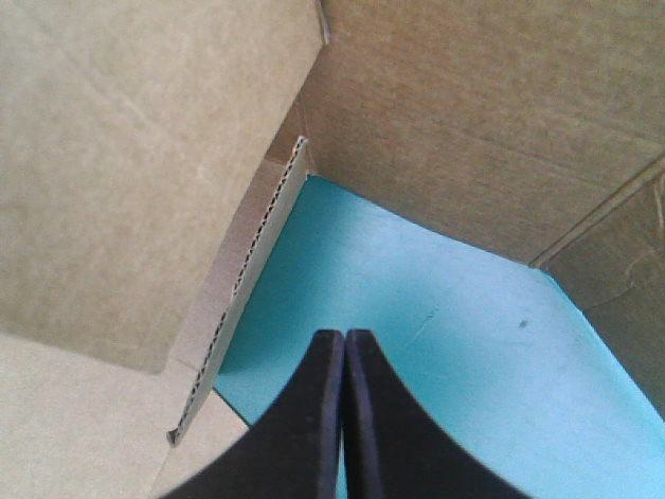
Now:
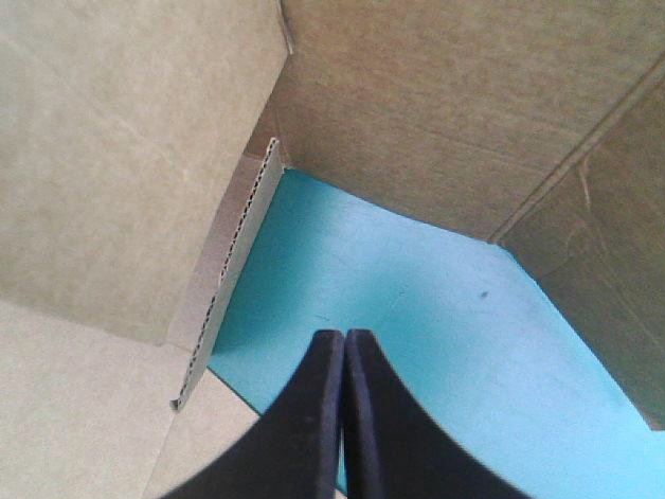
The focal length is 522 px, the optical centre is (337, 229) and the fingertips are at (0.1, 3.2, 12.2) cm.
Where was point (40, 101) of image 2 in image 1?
[21, 65]
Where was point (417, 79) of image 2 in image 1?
[471, 76]
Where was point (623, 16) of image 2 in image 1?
out of view
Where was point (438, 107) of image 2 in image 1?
[493, 109]
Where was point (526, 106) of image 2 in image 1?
[600, 110]
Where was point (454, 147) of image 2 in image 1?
[505, 157]
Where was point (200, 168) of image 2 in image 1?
[217, 165]
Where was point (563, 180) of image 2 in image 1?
[631, 200]
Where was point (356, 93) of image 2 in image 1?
[396, 91]
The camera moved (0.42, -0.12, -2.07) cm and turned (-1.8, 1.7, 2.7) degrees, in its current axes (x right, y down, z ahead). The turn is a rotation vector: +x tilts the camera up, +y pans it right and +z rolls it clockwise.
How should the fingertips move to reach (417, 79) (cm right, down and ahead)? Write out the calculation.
In image 1: (471, 76)
Lens distortion: small
Corrected for the turn = (471, 76) rotated by (1.8, -1.7, -2.7) degrees = (448, 53)
Shift in x = 448 − 417 = 31 px
Pixels from centre = 448 − 337 = 111 px
Depth = (focal length × move right − pixels from centre × move ahead) ÷ shift = (522 × 0.42 − 111 × (-2.07)) ÷ 31 = (219.24 − (-229.77)) ÷ 31 = 449.01 ÷ 31 = 14.5 cm
Right of the camera = (x − centre x) × depth ÷ focal length = (417 − 337) × 14.5 ÷ 522 = 2.2 cm
Down from the camera = (y − centre y) × depth ÷ focal length = (79 − 229) × 14.5 ÷ 522 = -4.2 cm
Offset = (right, down, depth) − fingertips = (2.2, -4.2, 14.5) − (0.1, 3.2, 12.2) = (2.1, -7.4, 2.3) cm
Between the fingers? no
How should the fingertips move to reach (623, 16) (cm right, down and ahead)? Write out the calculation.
In image 1: out of view, so can't triangulate
Estimated depth ≈ 10.5 cm
Right of the camera = (x − centre x) × depth ÷ focal length = (623 − 337) × 10.5 ÷ 522 = 5.8 cm
Down from the camera = (y − centre y) × depth ÷ focal length = (16 − 229) × 10.5 ÷ 522 = -4.3 cm
Offset = (right, down, depth) − fingertips = (5.8, -4.3, 10.5) − (0.1, 3.2, 12.2) = (5.7, -7.5, -1.7) cm
Between the fingers? no
